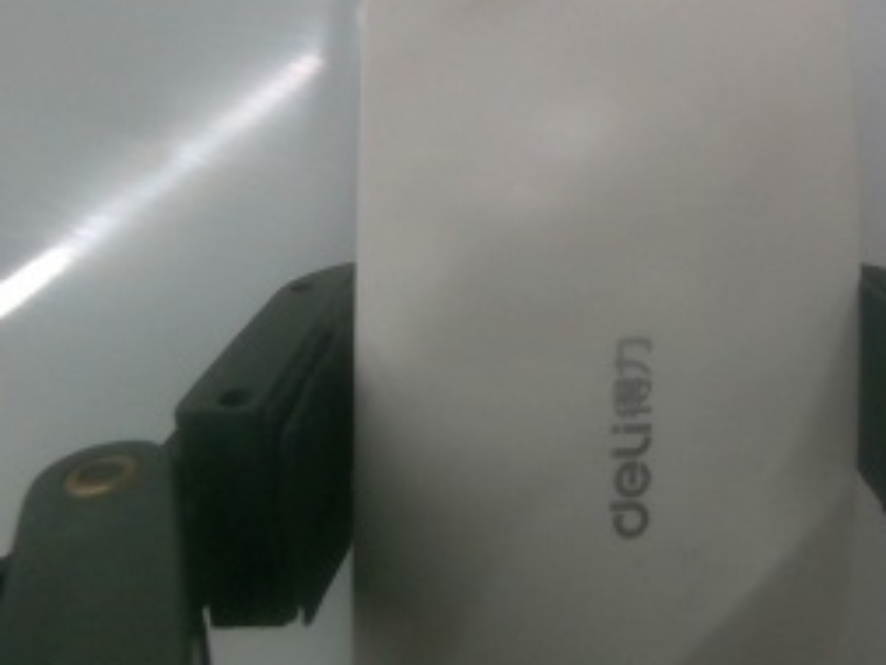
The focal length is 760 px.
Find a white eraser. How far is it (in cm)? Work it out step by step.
Position in the image: (607, 358)
Opposite edges: (358, 284), (855, 289)
Span in the image = sqrt((855 - 358)**2 + (289 - 284)**2) = 497 px
Actual span ~ 6.1 cm
Depth = focal length * actual span / span in the image = 760 * 6.1 / 497 = 9.3 cm
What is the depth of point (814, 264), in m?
0.095
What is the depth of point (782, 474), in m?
0.091
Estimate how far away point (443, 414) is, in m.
0.086
